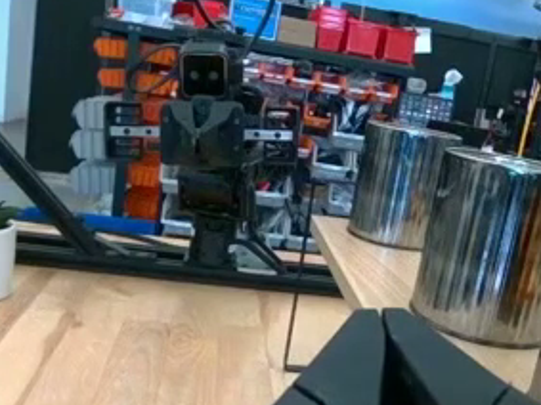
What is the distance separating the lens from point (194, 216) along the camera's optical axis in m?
0.770

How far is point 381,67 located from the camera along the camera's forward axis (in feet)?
7.705

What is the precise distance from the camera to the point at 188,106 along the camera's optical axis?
0.581 meters

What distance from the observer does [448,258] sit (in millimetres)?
305

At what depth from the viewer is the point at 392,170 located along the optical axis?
456mm

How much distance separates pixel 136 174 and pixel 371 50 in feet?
3.855

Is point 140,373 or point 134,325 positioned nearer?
point 140,373

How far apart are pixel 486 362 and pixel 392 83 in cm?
220.2

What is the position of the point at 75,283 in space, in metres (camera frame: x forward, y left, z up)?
(0.707, 0.217, -0.091)

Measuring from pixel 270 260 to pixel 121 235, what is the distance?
24.0 centimetres

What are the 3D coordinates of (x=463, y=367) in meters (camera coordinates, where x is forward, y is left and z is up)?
(0.078, -0.025, -0.021)

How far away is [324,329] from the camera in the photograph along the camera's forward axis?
0.673 meters

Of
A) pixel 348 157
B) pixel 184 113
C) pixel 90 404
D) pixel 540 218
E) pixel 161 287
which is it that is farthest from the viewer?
pixel 348 157

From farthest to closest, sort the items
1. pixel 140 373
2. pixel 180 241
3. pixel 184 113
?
pixel 180 241
pixel 184 113
pixel 140 373

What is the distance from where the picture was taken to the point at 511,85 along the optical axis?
4.742 meters

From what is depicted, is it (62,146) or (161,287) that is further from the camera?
(62,146)

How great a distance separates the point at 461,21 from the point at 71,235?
4734 mm

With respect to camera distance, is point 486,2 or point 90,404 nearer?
point 90,404

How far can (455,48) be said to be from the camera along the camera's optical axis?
15.556 ft

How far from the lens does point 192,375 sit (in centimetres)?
53.4

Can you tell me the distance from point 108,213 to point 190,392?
2488 millimetres

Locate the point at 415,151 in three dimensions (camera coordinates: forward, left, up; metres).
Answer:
(0.449, -0.107, 0.037)

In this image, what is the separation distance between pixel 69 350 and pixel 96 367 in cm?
4.0
